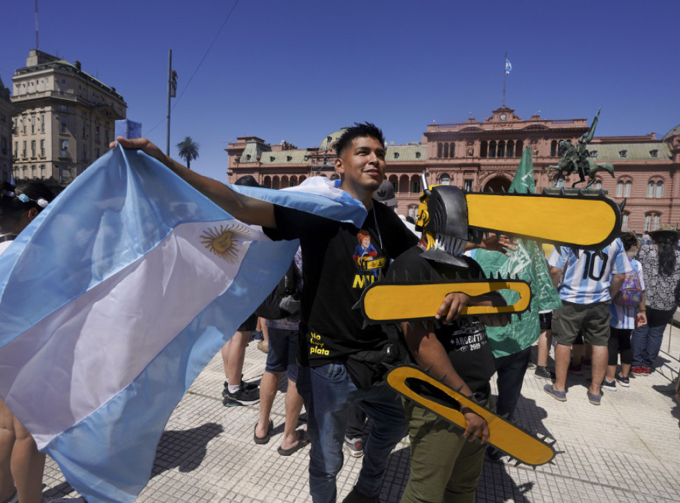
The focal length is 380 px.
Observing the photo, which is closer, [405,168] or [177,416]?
[177,416]

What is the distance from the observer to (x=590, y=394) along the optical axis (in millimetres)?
4072

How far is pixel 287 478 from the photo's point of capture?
8.67 ft

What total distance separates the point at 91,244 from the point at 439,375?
154cm

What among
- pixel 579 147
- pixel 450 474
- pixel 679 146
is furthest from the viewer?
pixel 679 146

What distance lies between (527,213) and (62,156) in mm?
70705

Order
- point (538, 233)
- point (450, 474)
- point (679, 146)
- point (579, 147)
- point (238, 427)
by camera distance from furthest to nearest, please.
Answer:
1. point (679, 146)
2. point (579, 147)
3. point (238, 427)
4. point (450, 474)
5. point (538, 233)

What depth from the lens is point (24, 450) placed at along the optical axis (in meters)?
2.07

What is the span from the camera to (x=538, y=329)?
2.83 m

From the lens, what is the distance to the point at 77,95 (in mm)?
60090

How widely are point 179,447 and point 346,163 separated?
2.53m

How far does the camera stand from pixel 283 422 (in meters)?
3.41

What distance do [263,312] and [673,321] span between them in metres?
8.45

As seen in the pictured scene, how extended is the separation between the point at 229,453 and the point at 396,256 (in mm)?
2053

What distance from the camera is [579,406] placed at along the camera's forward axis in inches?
155

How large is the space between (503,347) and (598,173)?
170 ft

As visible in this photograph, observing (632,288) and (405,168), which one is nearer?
(632,288)

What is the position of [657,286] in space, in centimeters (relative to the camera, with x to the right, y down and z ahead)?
(400, 44, 474)

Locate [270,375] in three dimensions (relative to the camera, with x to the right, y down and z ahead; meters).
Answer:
(-0.56, 1.01, 3.10)

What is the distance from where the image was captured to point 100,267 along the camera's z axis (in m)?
1.60

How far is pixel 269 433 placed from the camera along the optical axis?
3.15 m

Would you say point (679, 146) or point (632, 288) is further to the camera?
point (679, 146)

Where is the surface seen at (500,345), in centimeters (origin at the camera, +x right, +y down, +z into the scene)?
(115, 67, 271)
